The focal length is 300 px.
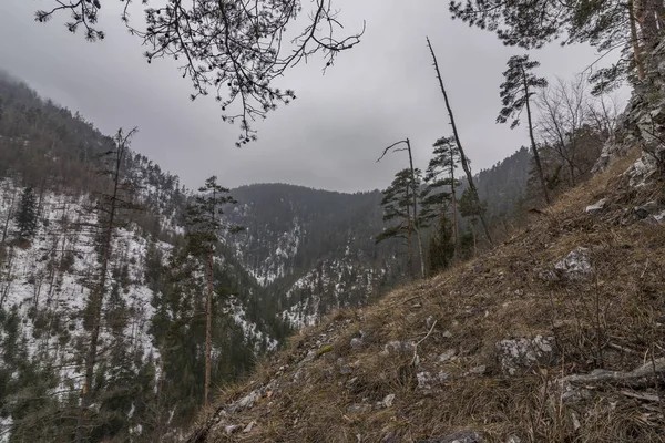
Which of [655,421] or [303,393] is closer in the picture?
[655,421]

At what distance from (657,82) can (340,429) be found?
7196 mm

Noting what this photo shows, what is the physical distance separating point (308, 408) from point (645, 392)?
2660 mm

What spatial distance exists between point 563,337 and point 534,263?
6.74ft

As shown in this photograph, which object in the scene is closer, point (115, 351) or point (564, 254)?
point (564, 254)

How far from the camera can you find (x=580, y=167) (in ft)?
61.7

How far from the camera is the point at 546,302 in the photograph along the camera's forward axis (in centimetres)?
293

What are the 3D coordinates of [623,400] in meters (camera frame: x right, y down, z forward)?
(1.60, 0.99, 1.63)

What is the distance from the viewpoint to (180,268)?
1587cm

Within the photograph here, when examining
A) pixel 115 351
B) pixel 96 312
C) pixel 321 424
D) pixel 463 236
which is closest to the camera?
pixel 321 424

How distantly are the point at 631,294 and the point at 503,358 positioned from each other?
1.27 metres

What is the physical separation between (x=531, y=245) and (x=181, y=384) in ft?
164

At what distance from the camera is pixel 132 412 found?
1554 inches

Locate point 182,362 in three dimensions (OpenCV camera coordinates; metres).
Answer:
(-23.06, 21.70, 45.47)

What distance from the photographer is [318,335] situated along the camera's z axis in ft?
18.7

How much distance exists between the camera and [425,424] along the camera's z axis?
2172 mm

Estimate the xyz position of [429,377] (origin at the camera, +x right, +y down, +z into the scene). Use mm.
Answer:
(864, 1388, 2639)

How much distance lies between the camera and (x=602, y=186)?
587 cm

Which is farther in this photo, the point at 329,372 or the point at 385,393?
the point at 329,372

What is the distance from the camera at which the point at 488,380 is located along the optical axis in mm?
2258

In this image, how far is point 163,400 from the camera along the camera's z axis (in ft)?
79.9

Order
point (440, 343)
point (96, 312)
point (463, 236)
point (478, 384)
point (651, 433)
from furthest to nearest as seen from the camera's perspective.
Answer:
point (463, 236), point (96, 312), point (440, 343), point (478, 384), point (651, 433)

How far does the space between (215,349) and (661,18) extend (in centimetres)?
6176
